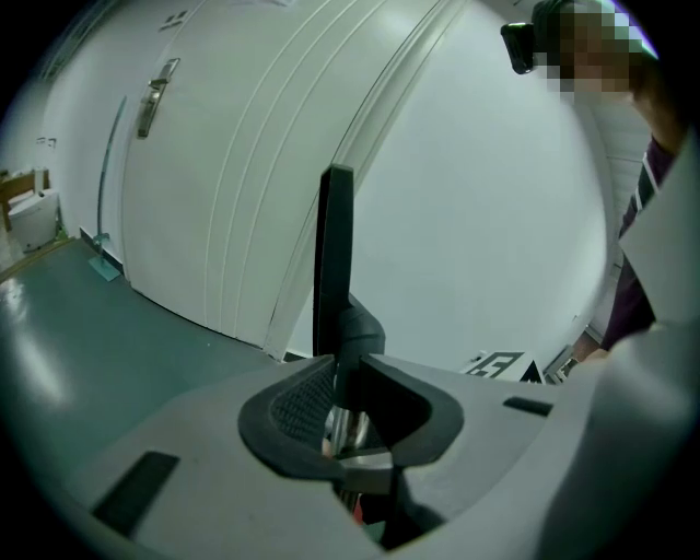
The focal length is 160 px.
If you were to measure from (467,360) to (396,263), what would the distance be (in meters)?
1.094

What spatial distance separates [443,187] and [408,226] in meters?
0.185

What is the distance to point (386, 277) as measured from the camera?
2.029 ft

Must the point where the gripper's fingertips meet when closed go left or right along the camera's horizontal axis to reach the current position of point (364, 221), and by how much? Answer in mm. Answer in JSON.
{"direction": "right", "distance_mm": 39}

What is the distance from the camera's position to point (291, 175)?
0.432m

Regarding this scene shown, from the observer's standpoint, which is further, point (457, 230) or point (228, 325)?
point (228, 325)

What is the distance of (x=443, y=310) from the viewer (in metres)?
0.734

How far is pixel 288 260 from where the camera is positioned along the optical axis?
55.9 cm

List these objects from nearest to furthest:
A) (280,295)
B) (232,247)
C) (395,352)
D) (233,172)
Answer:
(233,172) → (232,247) → (280,295) → (395,352)

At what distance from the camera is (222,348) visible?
65.6 centimetres

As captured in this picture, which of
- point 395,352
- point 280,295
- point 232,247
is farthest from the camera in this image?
point 395,352

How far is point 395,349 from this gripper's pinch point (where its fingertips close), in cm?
84.0

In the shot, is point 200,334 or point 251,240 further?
point 200,334

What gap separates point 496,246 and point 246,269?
3.419 ft

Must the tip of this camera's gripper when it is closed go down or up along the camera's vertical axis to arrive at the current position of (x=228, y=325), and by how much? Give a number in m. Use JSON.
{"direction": "down", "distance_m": 0.176}

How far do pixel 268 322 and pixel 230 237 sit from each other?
0.391m

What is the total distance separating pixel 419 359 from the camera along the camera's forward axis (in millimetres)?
919

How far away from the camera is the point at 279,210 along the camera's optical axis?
0.477 metres

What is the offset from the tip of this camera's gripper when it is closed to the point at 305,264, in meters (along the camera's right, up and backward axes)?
(-0.159, 0.101, -0.439)

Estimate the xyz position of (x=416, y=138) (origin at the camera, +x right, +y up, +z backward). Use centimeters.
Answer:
(20.4, 43.3, -40.0)

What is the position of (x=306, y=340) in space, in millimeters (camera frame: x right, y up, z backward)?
(-203, -294, -732)

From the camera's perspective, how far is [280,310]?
25.39 inches

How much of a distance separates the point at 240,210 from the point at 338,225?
516 mm

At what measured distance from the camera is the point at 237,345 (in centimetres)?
71.4

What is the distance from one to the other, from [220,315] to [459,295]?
1.133 meters

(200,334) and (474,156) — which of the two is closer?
(474,156)

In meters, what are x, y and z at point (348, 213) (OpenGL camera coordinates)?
(-0.001, 0.049, -0.121)
